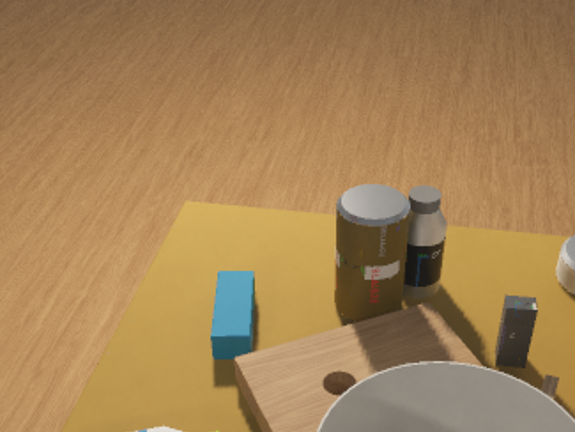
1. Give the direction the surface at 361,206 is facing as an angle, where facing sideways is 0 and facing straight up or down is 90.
90°.
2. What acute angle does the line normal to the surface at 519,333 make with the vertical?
90°.
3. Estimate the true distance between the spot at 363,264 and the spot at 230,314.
13 cm.
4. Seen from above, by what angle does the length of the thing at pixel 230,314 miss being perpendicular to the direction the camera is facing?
90°.
